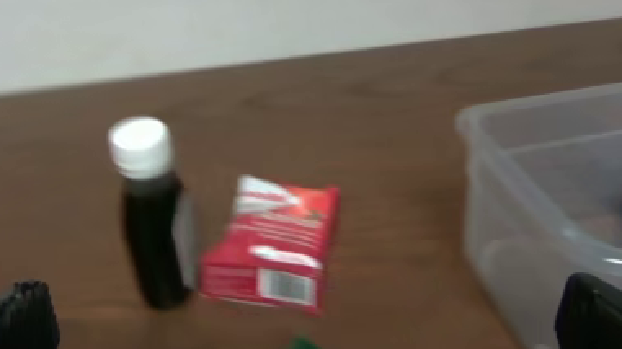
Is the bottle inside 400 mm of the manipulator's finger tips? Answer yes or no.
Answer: Yes.
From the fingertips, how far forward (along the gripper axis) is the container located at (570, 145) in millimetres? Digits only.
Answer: 222
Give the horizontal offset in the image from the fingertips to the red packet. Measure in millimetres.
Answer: left by 15
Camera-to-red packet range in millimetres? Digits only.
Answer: 303
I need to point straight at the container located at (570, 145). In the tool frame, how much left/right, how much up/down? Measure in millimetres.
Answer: right by 176 / down by 91
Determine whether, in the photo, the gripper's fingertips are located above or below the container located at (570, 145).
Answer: Below.
